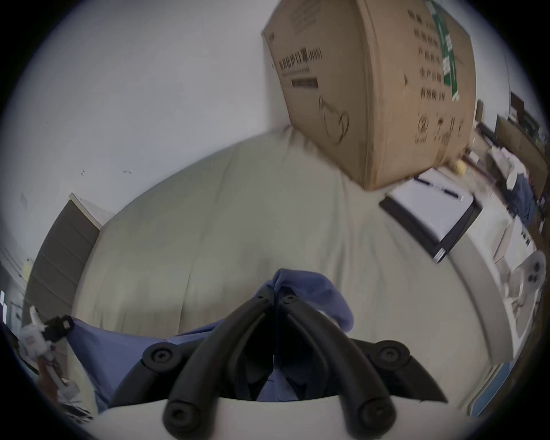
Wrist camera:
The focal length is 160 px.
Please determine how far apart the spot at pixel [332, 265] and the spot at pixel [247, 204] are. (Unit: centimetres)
23.7 cm
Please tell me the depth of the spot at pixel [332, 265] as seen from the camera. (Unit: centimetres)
23.4 cm
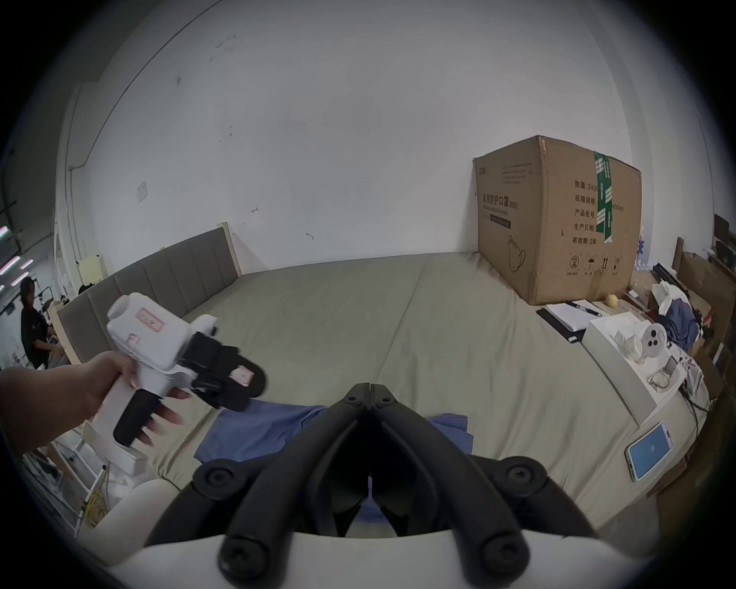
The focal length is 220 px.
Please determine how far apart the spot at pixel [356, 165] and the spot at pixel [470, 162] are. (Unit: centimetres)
58.4 cm
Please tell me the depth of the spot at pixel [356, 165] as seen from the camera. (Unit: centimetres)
99.2 cm
